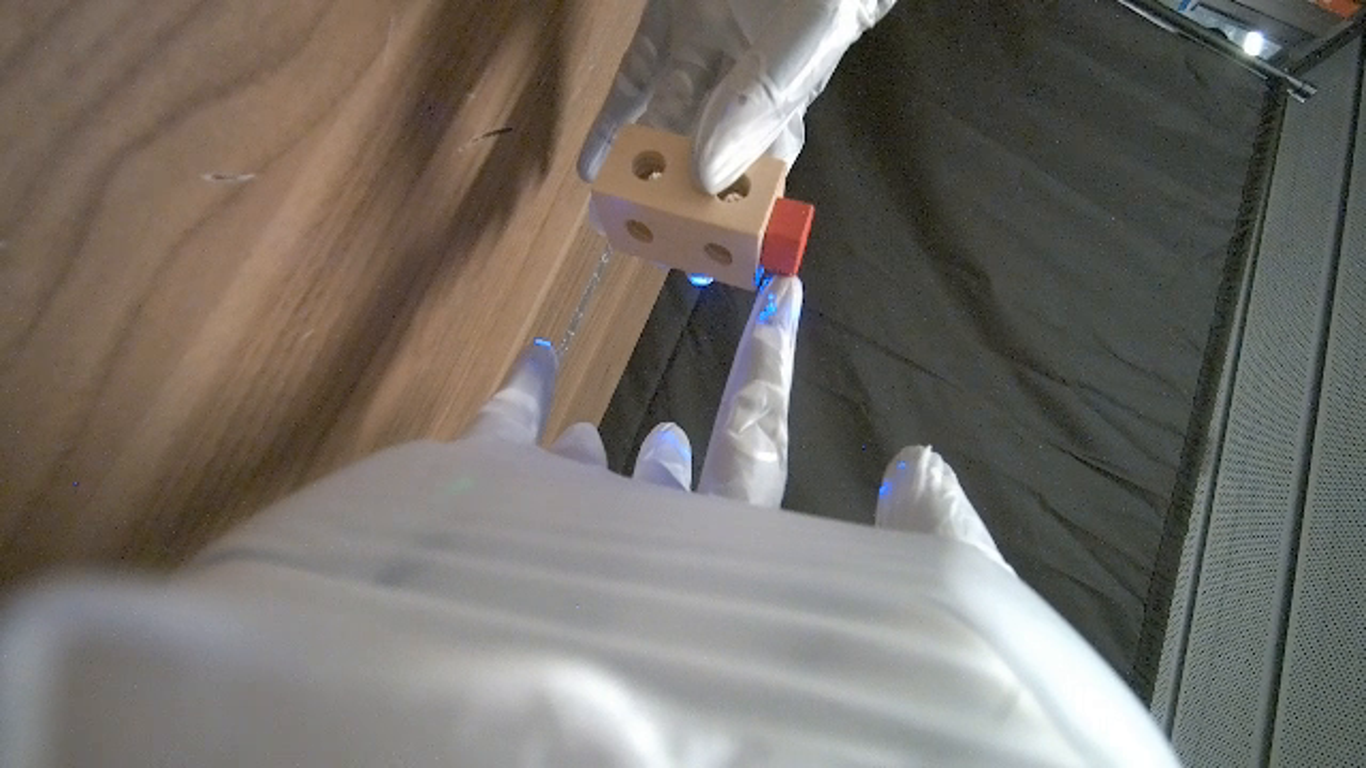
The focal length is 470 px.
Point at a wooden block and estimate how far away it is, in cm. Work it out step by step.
Position in the image: (686, 227)
Edges: (597, 177), (766, 225)
Size in pixels = sqrt((766 - 597)^2 + (225 - 177)^2) = 176 px
Physical size ≈ 5.9 cm
Depth = focal length * physical size / size in pixels = 470 * 5.9 / 176 = 15.8 cm
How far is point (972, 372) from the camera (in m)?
0.705
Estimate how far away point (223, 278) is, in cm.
13.4
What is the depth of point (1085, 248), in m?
0.754
